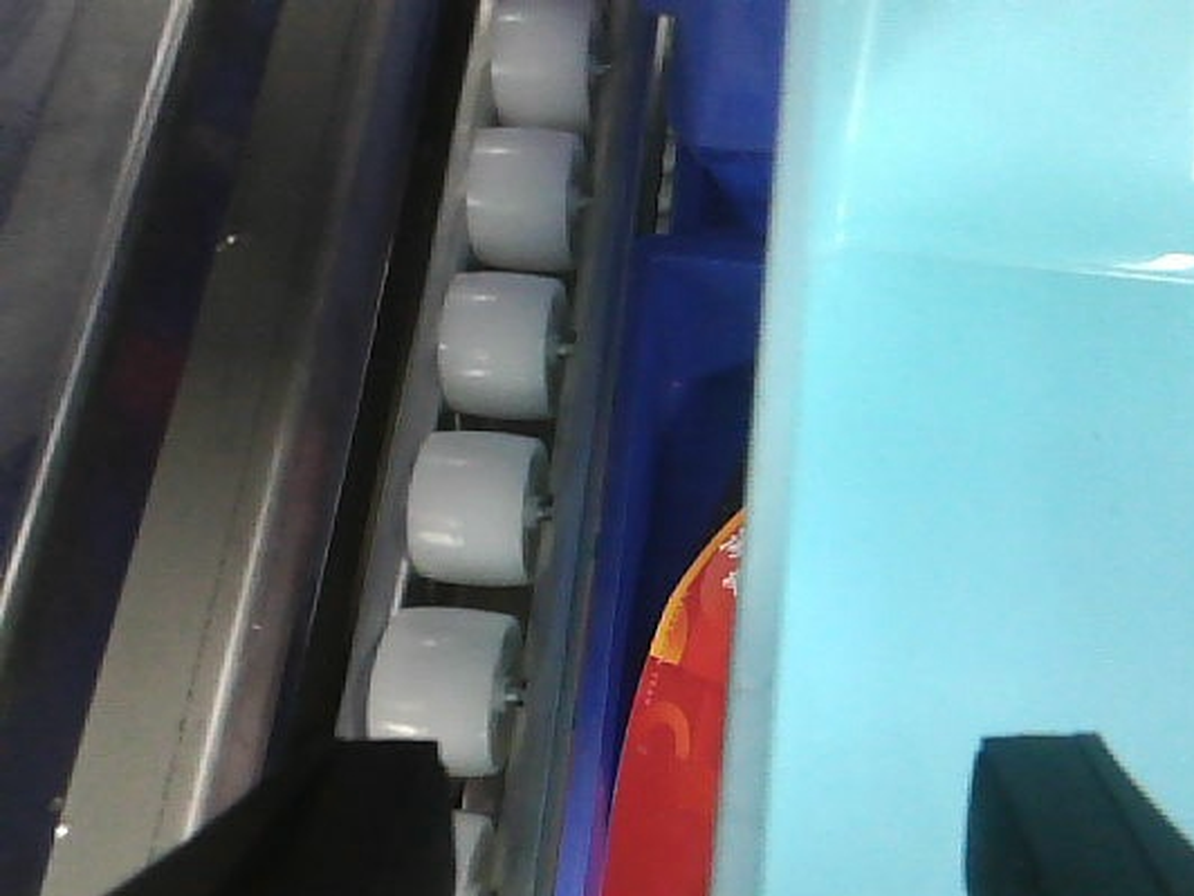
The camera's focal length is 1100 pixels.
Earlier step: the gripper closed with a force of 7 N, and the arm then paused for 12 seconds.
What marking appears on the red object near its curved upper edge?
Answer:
It bears small white characters near an orange border.
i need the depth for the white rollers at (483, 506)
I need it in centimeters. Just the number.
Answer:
23.3
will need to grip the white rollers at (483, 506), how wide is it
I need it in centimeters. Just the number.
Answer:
2.9
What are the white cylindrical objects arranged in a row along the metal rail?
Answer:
They are rollers, resembling those of a roller track.
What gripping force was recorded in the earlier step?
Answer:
The recorded gripping force was 7 N.
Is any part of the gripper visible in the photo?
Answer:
Yes, it is.
